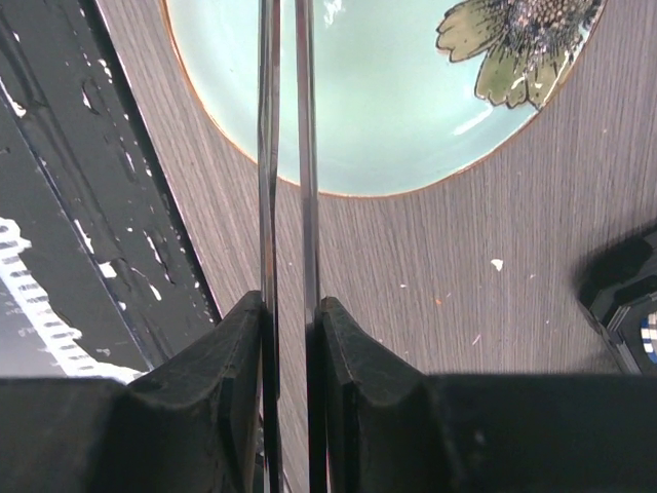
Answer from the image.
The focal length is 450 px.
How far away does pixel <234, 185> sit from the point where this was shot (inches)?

10.3in.

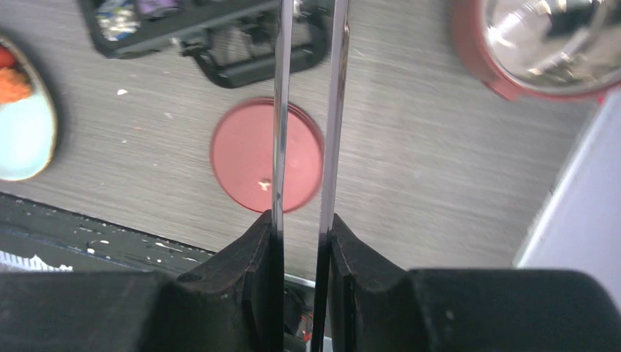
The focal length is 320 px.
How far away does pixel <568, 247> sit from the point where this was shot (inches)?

14.5in.

